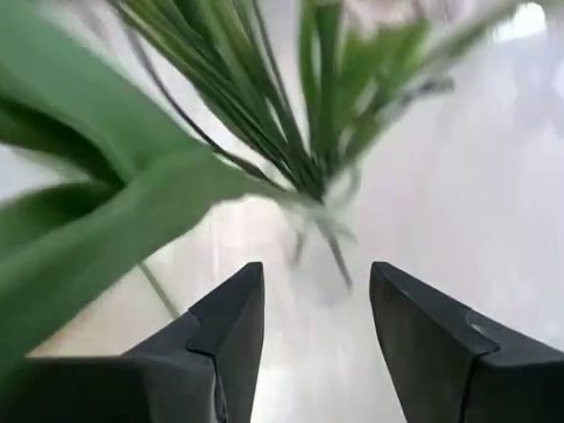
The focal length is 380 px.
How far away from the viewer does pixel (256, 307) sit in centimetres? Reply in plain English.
The distance between the lens and pixel (256, 307) is 8.9 centimetres.
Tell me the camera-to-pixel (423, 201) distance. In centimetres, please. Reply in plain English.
Pixel (423, 201) sits 34.1 centimetres from the camera.
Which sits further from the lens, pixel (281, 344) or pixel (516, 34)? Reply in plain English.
Comparing pixel (281, 344) and pixel (516, 34), the more distant object is pixel (516, 34).
